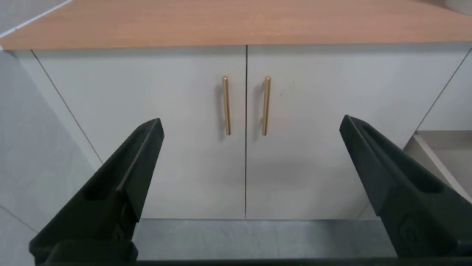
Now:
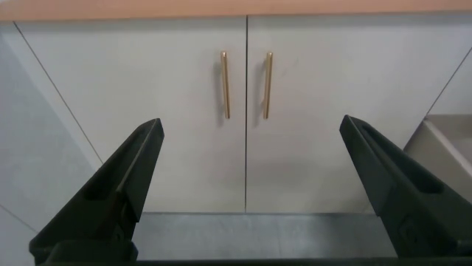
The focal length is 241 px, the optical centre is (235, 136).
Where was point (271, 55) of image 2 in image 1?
[269, 79]
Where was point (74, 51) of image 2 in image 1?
[86, 74]
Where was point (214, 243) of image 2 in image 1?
[214, 248]
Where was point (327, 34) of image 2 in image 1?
[321, 60]
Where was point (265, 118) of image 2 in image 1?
[264, 135]
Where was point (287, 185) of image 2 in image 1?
[285, 193]
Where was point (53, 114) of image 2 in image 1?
[63, 129]
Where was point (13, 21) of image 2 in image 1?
[31, 49]
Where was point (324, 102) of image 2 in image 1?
[320, 119]
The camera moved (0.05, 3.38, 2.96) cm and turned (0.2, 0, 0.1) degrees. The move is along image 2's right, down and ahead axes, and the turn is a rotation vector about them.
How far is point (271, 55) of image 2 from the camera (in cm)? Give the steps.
Match in image 1: (269, 79)
Lens distortion: small
Corrected for the turn = (269, 79) rotated by (-0.2, 0, -0.1) degrees = (269, 80)
Shift in y = 80 - 55 = 25 px
Pixels from centre = 80 - 136 = -56 px
Depth = (focal length * move down - pixels from centre * move ahead) / shift = (241 * 3.38 - (-56) * 2.96) / 25 = (814.58 - (-165.76)) / 25 = 980.34 / 25 = 39.2 cm
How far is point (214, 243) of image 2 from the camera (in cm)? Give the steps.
Match in image 1: (214, 248)
Lens distortion: small
Corrected for the turn = (214, 248) rotated by (-0.2, 0, -0.1) degrees = (214, 249)
Shift in y = 249 - 243 = 6 px, too small to triangulate
Estimated depth ≈ 82.2 cm
